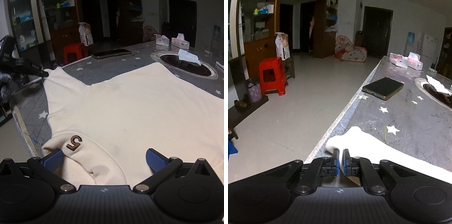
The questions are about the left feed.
(1) The cream sweater seen at column 138, row 106 vs the collar seen at column 87, row 155: is the first one farther from the camera? Write 1 for yes and 0 for no.
Solution: 1
(2) Which is further off, the point at column 76, row 29 or the point at column 142, row 152? Answer in a sentence.
Solution: Of the pair the point at column 76, row 29 and the point at column 142, row 152, the one farther out is the point at column 76, row 29.
(3) distance from camera to the point at column 77, row 120 in mm? A rough figure will do. Answer in a sentence.
Solution: The depth of the point at column 77, row 120 is 199 millimeters.
(4) Between the point at column 120, row 25 and the point at column 195, row 61, what's closest to the camera? Answer in a sentence.
Solution: Between the point at column 195, row 61 and the point at column 120, row 25, the nearer to the camera turns out to be the point at column 195, row 61.
